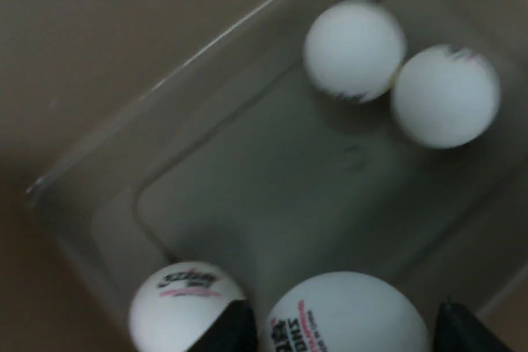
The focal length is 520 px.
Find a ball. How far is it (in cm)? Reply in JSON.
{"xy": [445, 95], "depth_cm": 19.8}
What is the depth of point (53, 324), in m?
0.192
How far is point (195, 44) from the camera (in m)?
0.240
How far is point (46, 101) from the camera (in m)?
0.206
